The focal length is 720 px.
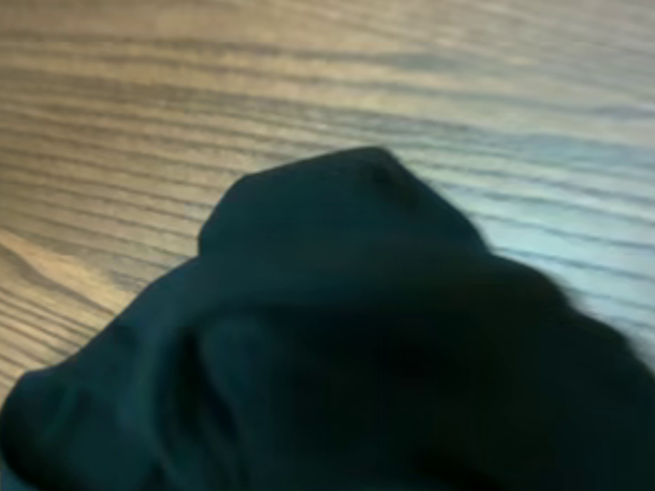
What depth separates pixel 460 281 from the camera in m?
0.26

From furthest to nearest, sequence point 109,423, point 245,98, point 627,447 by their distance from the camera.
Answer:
1. point 245,98
2. point 109,423
3. point 627,447

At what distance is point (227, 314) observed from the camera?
25.4 cm

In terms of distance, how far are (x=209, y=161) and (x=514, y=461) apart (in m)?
0.16

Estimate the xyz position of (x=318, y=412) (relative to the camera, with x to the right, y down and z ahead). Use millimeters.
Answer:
(-4, 58, 247)

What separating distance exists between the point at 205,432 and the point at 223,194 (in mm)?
92

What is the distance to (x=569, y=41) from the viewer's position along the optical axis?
275 mm

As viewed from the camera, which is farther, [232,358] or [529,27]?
[529,27]

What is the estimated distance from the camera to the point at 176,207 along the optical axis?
0.28 metres

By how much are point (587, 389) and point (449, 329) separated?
0.05m

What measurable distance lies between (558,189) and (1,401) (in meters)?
0.23

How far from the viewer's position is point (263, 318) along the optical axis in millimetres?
251

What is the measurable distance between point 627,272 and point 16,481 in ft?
0.77

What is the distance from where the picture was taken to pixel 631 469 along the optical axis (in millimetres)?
239

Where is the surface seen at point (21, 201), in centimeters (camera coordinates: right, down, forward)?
(-12.9, -1.9, 29.3)

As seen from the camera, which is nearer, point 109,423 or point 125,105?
point 109,423

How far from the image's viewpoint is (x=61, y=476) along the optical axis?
0.867 ft

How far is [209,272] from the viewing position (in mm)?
265

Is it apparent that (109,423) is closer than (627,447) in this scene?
No

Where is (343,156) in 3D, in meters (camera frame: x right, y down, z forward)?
(0.005, -0.033, 0.277)

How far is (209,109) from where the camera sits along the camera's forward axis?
289 millimetres

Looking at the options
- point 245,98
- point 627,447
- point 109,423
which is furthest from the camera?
point 245,98
